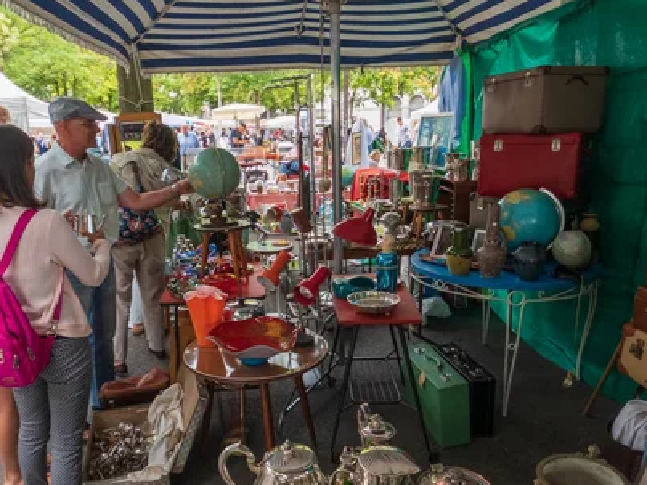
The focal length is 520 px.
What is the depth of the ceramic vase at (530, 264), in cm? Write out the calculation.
Endpoints: (528, 242), (528, 281)
Physical size ≈ 22.3 cm
Size in pixels = 281 − 242 = 39 px
Distance = focal length × physical size / size in pixels = 520 × 22.3 / 39 = 297.3 cm
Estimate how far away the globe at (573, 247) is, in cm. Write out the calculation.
Endpoints: (550, 250), (592, 250)
Physical size ≈ 24.7 cm
Size in pixels = 592 − 550 = 42 px
Distance = focal length × physical size / size in pixels = 520 × 24.7 / 42 = 305.8 cm
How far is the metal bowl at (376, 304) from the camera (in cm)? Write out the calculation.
Endpoints: (346, 300), (400, 300)
Physical size ≈ 28.4 cm
Size in pixels = 400 − 346 = 54 px
Distance = focal length × physical size / size in pixels = 520 × 28.4 / 54 = 273.5 cm
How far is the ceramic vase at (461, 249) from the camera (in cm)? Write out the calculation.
Endpoints: (463, 224), (456, 274)
Physical size ≈ 31.4 cm
Size in pixels = √((463 − 456)² + (274 − 224)²) = 50 px
Distance = focal length × physical size / size in pixels = 520 × 31.4 / 50 = 326.6 cm
